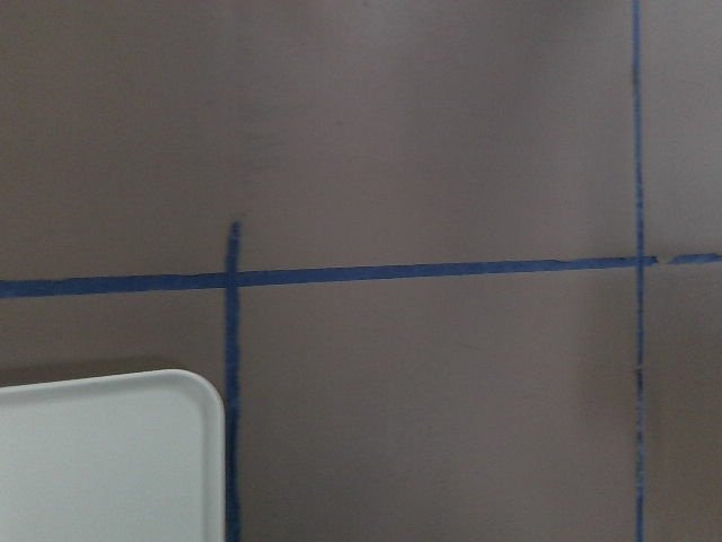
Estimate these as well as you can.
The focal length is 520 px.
Q: Which is more close to camera, the spot at pixel (109,270) or the spot at pixel (410,308)?
A) the spot at pixel (109,270)
B) the spot at pixel (410,308)
A: A
Q: Which one is more distant from the lens: the spot at pixel (212,503) or the spot at pixel (693,85)?
A) the spot at pixel (212,503)
B) the spot at pixel (693,85)
A: B
Q: Which one is farther, camera-wise: the spot at pixel (623,267) or the spot at pixel (227,165)?
A) the spot at pixel (227,165)
B) the spot at pixel (623,267)
A: B
Q: Find the distance between the spot at pixel (693,85) and the spot at pixel (617,356).
A) 50.5 inches
B) 19.4 inches
C) 12.0 inches
D) 31.3 inches
A: C
Q: Estimate the distance from the camera to the spot at pixel (617,356).
A) 20.0 inches
B) 37.3 inches
A: A
